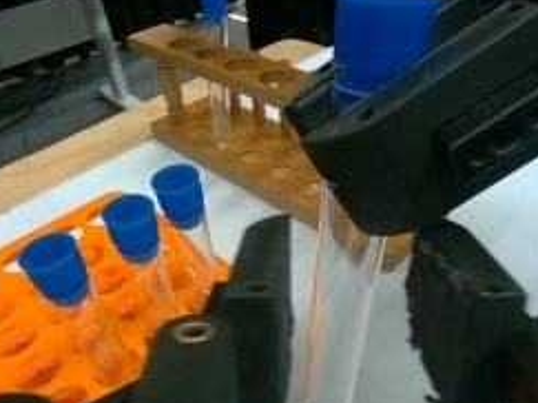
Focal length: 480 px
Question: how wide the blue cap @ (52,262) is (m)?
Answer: Approximately 0.015 m.

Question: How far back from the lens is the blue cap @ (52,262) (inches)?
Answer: Approximately 5.4 in.

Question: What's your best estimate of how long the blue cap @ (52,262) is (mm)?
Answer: Approximately 22 mm.

